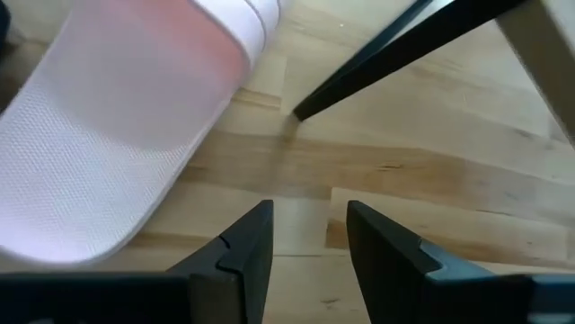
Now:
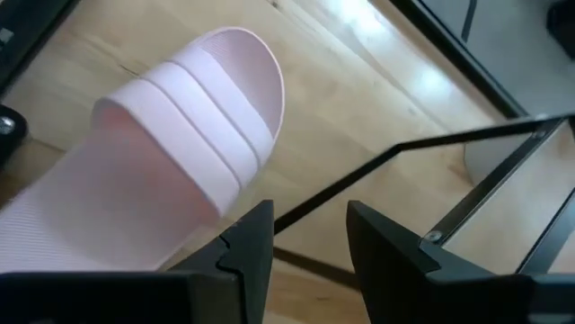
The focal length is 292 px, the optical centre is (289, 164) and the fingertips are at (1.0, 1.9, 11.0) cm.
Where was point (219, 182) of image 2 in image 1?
[241, 14]
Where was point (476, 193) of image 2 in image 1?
out of view
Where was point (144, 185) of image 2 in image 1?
[154, 51]
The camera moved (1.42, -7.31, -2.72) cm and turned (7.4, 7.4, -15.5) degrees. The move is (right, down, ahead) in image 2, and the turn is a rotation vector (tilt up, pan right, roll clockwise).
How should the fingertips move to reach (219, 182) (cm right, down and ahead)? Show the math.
Same point in image 1: (241, 14)
Lens distortion: small
Corrected for the turn = (241, 14) rotated by (-7.4, -7.4, 15.5) degrees = (242, 44)
Disparity in y = 44 − 182 = -138 px
Pixels from centre = 44 − 164 = -120 px
Depth = (focal length × move down − pixels from centre × move ahead) / disparity = (292 × (-7.31) − (-120) × (-2.72)) / (-138) = (-2134.52 − 326.4) / (-138) = -2460.92 / (-138) = 17.8 cm
Right of the camera = (x − centre x) × depth / focal length = (219 − 289) × 17.8 / 292 = -4.3 cm
Down from the camera = (y − centre y) × depth / focal length = (182 − 164) × 17.8 / 292 = 1.1 cm
Offset = (right, down, depth) − fingertips = (-4.3, 1.1, 17.8) − (1.0, 1.9, 11.0) = (-5.3, -0.8, 6.8) cm
Between the fingers? no
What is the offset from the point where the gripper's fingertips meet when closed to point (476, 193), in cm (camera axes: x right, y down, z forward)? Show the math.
Same point in image 1: out of view, so can't triangulate
Estimated depth ≈ 14.4 cm
Right of the camera = (x − centre x) × depth / focal length = (476 − 289) × 14.4 / 292 = 9.2 cm
Down from the camera = (y − centre y) × depth / focal length = (193 − 164) × 14.4 / 292 = 1.4 cm
Offset = (right, down, depth) − fingertips = (9.2, 1.4, 14.4) − (1.0, 1.9, 11.0) = (8.2, -0.5, 3.4) cm
Between the fingers? no
